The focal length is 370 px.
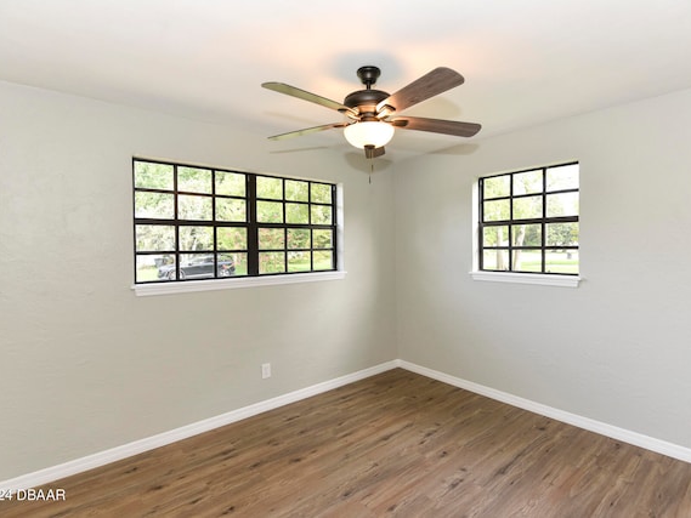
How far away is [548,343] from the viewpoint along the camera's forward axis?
3128 mm

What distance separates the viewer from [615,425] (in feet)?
9.03

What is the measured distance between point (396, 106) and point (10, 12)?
5.73ft

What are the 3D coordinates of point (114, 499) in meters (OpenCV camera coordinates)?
(-1.37, 1.43, 2.25)

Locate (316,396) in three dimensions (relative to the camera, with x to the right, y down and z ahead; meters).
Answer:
(-0.28, 1.36, 3.67)

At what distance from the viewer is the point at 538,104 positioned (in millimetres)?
2657

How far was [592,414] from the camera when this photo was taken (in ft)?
9.43

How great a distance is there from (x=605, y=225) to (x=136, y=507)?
3654 millimetres

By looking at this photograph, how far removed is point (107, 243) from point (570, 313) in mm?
3561

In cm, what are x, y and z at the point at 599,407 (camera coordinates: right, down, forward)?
(199, 116, 283)

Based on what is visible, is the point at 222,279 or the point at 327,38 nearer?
the point at 327,38

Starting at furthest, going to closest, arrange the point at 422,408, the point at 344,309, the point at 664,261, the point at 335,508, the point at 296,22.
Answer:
the point at 344,309
the point at 422,408
the point at 664,261
the point at 335,508
the point at 296,22

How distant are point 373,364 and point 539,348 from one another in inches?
70.1

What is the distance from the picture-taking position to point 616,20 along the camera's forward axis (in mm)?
1643

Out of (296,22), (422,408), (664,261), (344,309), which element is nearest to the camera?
(296,22)

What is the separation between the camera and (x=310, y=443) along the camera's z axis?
282 centimetres

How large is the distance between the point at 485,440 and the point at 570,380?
909 millimetres

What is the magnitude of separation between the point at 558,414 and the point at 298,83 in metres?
3.27

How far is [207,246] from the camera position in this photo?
3.12 m

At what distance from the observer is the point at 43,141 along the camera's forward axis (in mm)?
2407

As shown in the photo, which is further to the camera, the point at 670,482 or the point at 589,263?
the point at 589,263

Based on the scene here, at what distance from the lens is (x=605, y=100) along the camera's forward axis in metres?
2.57

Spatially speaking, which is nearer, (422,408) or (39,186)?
(39,186)
